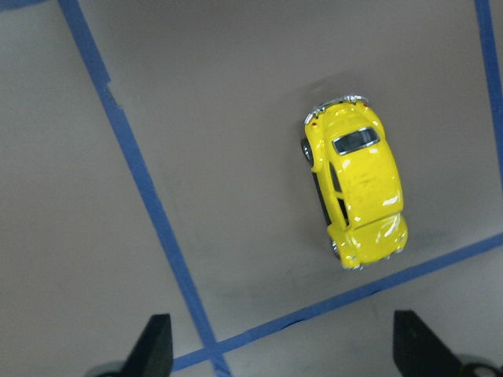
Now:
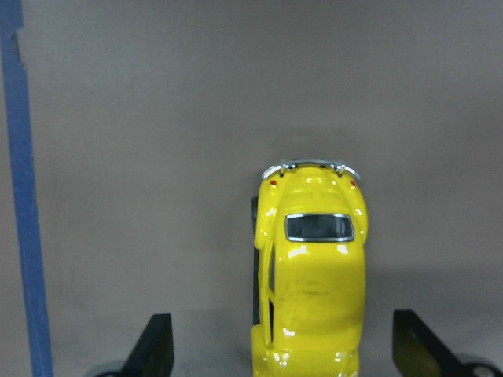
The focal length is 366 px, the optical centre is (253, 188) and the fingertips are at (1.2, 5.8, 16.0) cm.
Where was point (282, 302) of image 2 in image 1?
[349, 194]
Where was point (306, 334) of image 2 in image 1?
[370, 208]
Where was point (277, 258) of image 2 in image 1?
[337, 169]
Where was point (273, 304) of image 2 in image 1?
[343, 199]
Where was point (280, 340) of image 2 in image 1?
[355, 219]
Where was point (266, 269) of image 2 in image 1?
[329, 180]
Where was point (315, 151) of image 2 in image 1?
[331, 93]
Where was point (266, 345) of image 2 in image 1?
[343, 230]
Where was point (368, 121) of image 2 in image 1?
[360, 60]
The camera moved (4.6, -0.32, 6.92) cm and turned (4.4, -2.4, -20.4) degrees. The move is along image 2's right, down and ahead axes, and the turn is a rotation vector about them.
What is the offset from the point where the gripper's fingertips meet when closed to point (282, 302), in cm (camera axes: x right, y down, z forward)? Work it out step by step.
Same point in image 1: (349, 194)
Lens distortion: small
Corrected for the turn = (349, 194) rotated by (-4.4, 2.4, 20.4) degrees = (353, 258)
Parallax in x = 353 - 282 = 71 px
Pixels from centre = 353 - 253 = 100 px
Depth = (focal length * move right - pixels from centre * move ahead) / parallax = (366 * 4.6 - 100 * 6.92) / 71 = (1683.6 - 692) / 71 = 991.6 / 71 = 14.0 cm
Right of the camera = (x - centre x) * depth / focal length = (282 - 253) * 14.0 / 366 = 1.1 cm
Down from the camera = (y - centre y) * depth / focal length = (302 - 188) * 14.0 / 366 = 4.4 cm
From the fingertips = (right, down, depth) - fingertips = (1.1, 4.4, 14.0) - (1.2, 5.8, 16.0) = (-0.1, -1.4, -2.0) cm
Would closing now pinch that exact spot? maybe
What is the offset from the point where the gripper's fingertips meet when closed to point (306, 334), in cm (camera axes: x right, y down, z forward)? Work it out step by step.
Same point in image 1: (370, 208)
Lens distortion: small
Corrected for the turn = (370, 208) rotated by (-4.4, 2.4, 20.4) degrees = (368, 280)
Parallax in x = 368 - 306 = 62 px
Pixels from centre = 368 - 253 = 115 px
Depth = (focal length * move right - pixels from centre * move ahead) / parallax = (366 * 4.6 - 115 * 6.92) / 62 = (1683.6 - 795.8) / 62 = 887.8 / 62 = 14.3 cm
Right of the camera = (x - centre x) * depth / focal length = (306 - 253) * 14.3 / 366 = 2.1 cm
Down from the camera = (y - centre y) * depth / focal length = (334 - 188) * 14.3 / 366 = 5.7 cm
From the fingertips = (right, down, depth) - fingertips = (2.1, 5.7, 14.3) - (1.2, 5.8, 16.0) = (0.9, -0.1, -1.7) cm
Would closing now pinch that exact spot? yes
